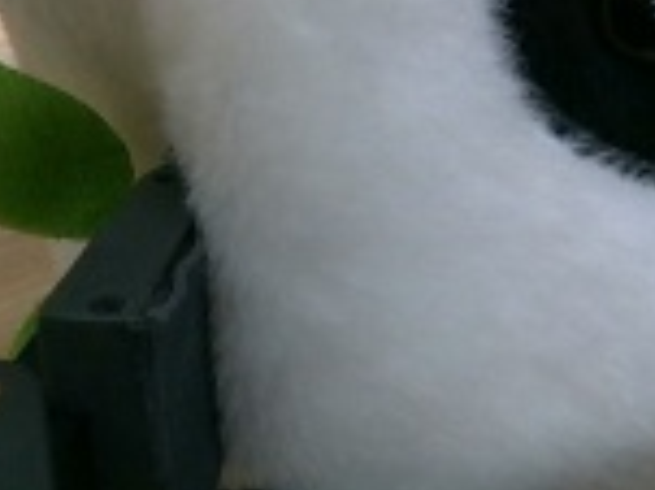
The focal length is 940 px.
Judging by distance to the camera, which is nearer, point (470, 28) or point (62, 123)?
point (470, 28)

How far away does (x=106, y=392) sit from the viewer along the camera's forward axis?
2.75 inches

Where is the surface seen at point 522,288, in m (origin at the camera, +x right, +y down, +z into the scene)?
(0.014, 0.003, 0.068)

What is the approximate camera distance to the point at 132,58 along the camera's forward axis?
0.090 m

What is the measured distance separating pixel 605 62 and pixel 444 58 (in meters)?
0.012

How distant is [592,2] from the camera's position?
6.6cm

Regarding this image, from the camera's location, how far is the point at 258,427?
81 millimetres

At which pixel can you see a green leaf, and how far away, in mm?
[10, 145], 105 mm

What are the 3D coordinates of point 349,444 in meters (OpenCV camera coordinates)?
(0.002, 0.016, 0.075)

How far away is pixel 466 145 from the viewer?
0.067m

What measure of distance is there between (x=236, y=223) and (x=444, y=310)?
0.062ft

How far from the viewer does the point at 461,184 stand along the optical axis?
6.7 centimetres

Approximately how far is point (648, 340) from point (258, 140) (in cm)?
3.3

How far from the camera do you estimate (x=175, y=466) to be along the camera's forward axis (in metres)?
0.073

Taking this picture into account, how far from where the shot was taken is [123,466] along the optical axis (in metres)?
0.071

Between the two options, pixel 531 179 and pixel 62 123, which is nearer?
pixel 531 179
